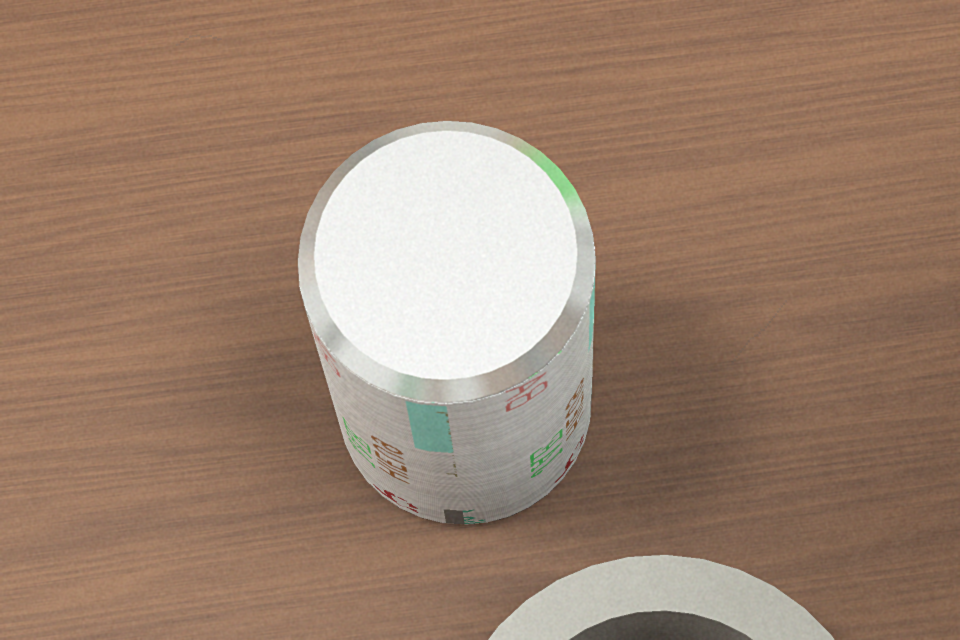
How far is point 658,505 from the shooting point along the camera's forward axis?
71.1cm

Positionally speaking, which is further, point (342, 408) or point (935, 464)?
point (935, 464)

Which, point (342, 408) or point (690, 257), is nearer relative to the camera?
point (342, 408)

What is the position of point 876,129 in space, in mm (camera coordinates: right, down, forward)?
(107, -51, 741)

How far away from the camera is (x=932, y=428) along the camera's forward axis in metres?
0.715

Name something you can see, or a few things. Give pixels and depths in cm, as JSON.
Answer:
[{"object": "can", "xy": [453, 318], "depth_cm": 60.0}]

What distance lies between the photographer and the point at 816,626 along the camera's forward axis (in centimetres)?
65.1

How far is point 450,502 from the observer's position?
0.685 m

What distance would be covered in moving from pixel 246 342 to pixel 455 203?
0.447 ft

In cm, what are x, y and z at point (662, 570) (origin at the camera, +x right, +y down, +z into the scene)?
(4.4, 6.0, 65.7)

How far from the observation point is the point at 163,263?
73.6 centimetres

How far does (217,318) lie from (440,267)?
14.1 cm

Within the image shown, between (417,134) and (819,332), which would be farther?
(819,332)

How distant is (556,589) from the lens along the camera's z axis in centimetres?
65.6

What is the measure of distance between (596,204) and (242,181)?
9.6 centimetres

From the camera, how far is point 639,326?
2.382ft

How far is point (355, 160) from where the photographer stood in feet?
2.014
